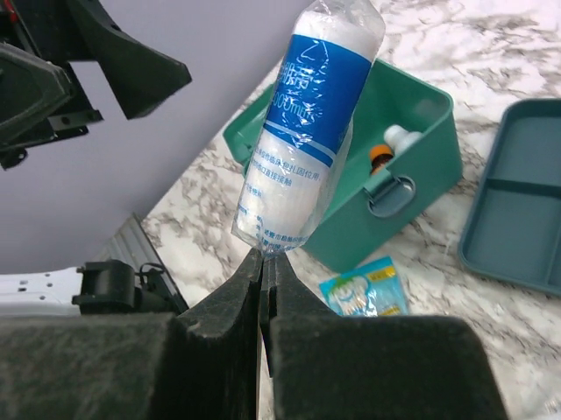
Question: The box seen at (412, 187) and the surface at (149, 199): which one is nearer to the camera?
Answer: the box seen at (412, 187)

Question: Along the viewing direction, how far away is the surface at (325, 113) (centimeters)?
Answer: ~11 centimeters

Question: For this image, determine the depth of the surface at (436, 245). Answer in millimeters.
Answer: ~394 millimeters

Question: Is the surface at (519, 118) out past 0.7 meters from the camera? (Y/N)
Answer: N

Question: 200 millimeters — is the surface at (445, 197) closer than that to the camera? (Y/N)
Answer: N

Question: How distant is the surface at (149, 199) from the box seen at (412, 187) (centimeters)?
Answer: ~62 centimeters

